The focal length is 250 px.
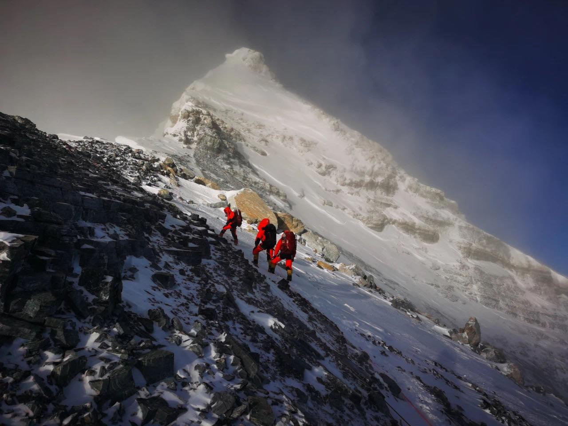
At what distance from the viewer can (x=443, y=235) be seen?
70.4 m

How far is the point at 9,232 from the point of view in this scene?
9.62 ft

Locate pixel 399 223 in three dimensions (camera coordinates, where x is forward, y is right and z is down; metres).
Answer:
(62.97, 29.40, 2.66)

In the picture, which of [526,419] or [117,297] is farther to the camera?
[526,419]

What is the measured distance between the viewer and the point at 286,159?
189 feet

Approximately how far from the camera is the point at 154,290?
4375mm

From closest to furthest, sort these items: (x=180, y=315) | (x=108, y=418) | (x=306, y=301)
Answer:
(x=108, y=418)
(x=180, y=315)
(x=306, y=301)

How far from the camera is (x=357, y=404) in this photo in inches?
192

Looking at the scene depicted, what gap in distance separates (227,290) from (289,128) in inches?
2729

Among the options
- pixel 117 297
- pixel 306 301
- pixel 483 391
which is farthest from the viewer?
pixel 483 391

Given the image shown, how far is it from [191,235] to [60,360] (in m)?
5.16

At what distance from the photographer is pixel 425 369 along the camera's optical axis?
9.21 metres

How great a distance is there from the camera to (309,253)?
64.4 ft

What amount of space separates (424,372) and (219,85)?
85127 mm

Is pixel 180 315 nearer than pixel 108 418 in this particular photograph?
No

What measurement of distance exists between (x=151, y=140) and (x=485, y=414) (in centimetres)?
3448

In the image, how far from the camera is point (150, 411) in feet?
7.81

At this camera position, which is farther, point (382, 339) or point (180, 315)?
point (382, 339)

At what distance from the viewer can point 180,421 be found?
8.24ft

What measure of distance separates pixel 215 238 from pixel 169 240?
2246mm

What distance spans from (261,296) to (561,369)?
5833 centimetres

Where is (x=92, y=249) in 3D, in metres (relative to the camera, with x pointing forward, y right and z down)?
(3.70, -2.86, 0.54)

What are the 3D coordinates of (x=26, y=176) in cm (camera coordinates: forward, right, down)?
(439, -458, -64)
